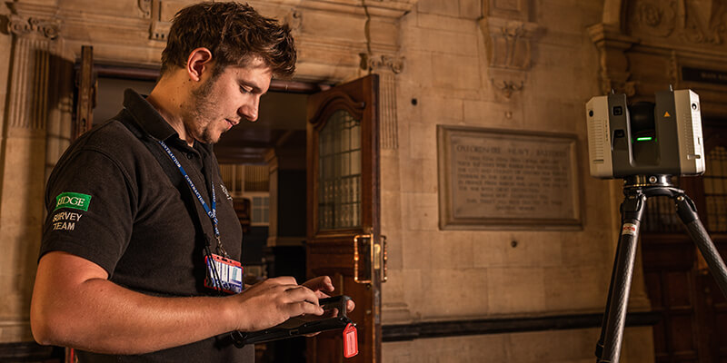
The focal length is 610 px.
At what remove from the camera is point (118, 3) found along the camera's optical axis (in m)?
4.49

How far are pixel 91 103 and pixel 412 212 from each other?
8.49 feet

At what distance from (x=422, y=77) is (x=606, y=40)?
201 cm

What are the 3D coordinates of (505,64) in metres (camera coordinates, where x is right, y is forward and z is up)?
(1.32, 5.62, 1.08)

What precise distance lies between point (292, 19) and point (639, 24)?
144 inches

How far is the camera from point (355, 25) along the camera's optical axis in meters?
5.14

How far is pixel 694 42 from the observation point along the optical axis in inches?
251

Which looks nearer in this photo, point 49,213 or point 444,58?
point 49,213

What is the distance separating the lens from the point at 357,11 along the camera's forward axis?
5129mm

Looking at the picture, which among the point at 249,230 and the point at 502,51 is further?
the point at 249,230

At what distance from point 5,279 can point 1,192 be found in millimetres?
585

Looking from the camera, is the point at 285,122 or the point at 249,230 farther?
the point at 249,230

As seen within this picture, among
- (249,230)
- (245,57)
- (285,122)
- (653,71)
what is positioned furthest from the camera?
(249,230)

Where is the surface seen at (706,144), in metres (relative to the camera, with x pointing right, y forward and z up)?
(3.64, 6.45, 0.39)

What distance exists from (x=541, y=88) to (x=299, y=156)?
6.39 metres

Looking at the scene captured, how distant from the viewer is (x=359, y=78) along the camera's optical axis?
4703 mm

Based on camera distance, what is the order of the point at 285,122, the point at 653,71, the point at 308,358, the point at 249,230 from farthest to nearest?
the point at 249,230 > the point at 285,122 > the point at 653,71 > the point at 308,358

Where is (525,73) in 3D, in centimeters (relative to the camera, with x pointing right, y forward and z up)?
(153, 571, 102)

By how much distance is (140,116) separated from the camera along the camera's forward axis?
1.22m

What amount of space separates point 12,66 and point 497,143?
154 inches

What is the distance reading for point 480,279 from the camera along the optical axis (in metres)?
5.30

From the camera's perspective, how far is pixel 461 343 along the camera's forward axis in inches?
202

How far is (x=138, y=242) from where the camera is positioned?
3.62ft
